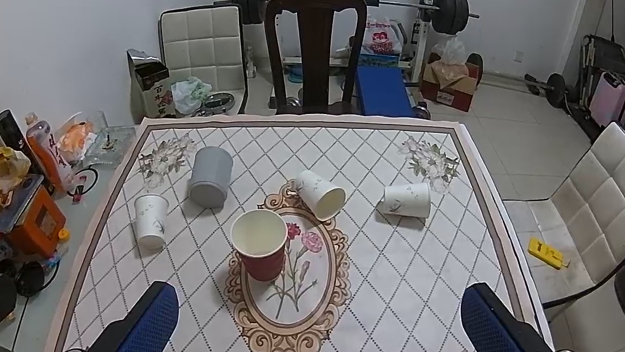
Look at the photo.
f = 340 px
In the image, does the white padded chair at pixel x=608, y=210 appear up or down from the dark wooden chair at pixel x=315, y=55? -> down
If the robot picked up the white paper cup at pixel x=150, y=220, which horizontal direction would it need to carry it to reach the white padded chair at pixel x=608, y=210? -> right
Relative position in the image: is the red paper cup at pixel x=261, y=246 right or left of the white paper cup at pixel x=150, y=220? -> right
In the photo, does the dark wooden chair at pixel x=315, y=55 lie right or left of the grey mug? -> right
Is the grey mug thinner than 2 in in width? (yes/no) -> no
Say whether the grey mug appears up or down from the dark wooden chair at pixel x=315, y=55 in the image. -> down
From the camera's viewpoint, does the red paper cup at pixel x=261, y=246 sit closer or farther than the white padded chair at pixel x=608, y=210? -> closer
